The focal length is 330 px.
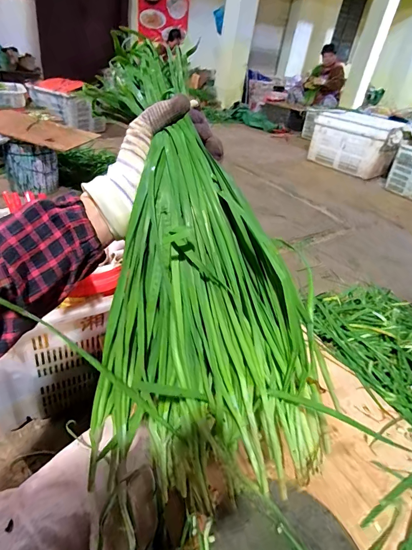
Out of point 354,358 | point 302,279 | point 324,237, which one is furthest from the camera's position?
point 324,237

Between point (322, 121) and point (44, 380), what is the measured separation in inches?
94.22

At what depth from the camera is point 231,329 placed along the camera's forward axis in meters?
0.288

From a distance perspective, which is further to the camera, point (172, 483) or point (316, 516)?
point (316, 516)

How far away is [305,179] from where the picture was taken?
2.185 meters

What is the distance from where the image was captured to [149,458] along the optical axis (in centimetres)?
46.0

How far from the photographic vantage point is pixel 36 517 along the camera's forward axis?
377 millimetres

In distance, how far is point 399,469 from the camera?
0.564 metres

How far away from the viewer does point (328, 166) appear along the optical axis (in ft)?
7.774

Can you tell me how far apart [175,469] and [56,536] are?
18.2 cm

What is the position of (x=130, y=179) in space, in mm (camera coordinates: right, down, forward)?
(-75, -95, 308)

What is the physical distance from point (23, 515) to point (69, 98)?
243.7 cm

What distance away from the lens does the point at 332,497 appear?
522mm

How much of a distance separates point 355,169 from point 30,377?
238.0cm

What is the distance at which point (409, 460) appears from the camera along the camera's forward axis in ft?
1.896

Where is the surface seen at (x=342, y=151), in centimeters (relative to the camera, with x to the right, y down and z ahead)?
(94.2, -86.8, 227.7)

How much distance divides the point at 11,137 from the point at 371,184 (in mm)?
2155

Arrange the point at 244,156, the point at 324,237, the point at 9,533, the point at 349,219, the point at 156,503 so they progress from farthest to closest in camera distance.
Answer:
the point at 244,156 → the point at 349,219 → the point at 324,237 → the point at 156,503 → the point at 9,533

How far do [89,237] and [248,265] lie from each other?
0.490ft

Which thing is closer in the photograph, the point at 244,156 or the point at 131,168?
the point at 131,168

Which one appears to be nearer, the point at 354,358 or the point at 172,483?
the point at 172,483

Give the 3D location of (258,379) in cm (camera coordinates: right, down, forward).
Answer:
(4.2, 8.5, 28.5)

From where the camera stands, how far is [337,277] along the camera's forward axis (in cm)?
138.1
